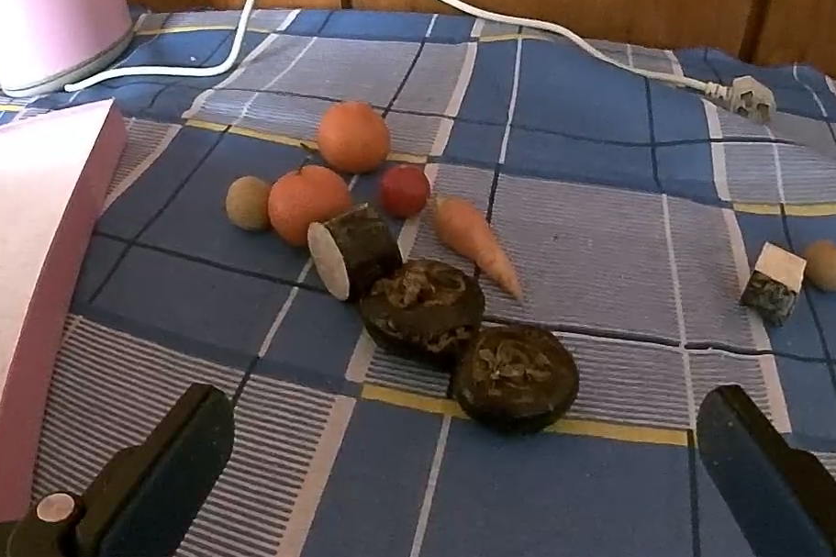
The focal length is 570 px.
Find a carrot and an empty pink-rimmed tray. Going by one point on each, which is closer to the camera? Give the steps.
Carrot: at (476, 244), depth ≈ 25.7 cm
Empty pink-rimmed tray: at (53, 241), depth ≈ 20.6 cm
Comparison: 20.6 < 25.7
Closer to the camera: empty pink-rimmed tray
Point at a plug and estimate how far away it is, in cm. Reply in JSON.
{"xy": [747, 93], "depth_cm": 37.0}
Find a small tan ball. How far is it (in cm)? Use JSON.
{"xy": [247, 205], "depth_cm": 26.2}
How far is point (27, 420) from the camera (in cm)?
15.8
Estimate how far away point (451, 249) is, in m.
0.27
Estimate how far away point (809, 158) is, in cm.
30.2
